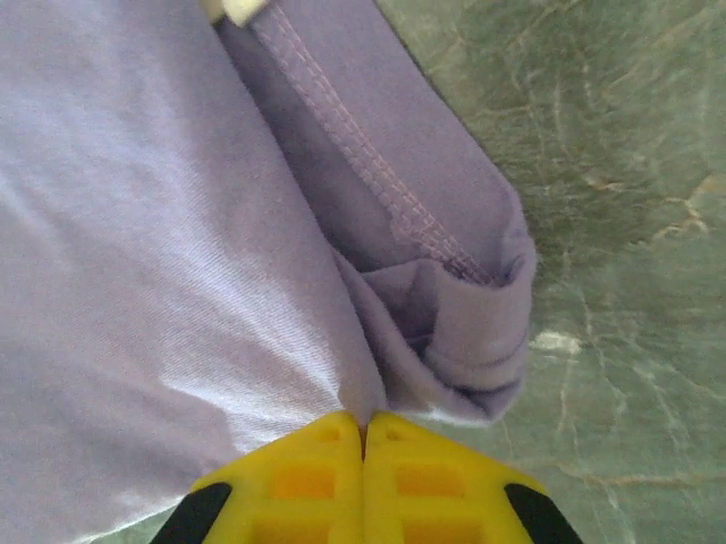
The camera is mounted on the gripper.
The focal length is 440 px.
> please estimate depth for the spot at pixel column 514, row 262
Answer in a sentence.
The camera depth at the spot at pixel column 514, row 262 is 9.0 centimetres.
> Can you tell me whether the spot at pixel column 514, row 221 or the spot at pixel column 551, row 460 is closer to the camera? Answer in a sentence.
The spot at pixel column 514, row 221 and the spot at pixel column 551, row 460 differ in depth, and the closer of them is the spot at pixel column 514, row 221.
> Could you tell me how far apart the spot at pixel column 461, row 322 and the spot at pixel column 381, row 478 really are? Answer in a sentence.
distance from the spot at pixel column 461, row 322 to the spot at pixel column 381, row 478 is roughly 3.8 centimetres
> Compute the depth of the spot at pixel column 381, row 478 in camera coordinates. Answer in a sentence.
The spot at pixel column 381, row 478 appears at a camera distance of 6.5 centimetres.
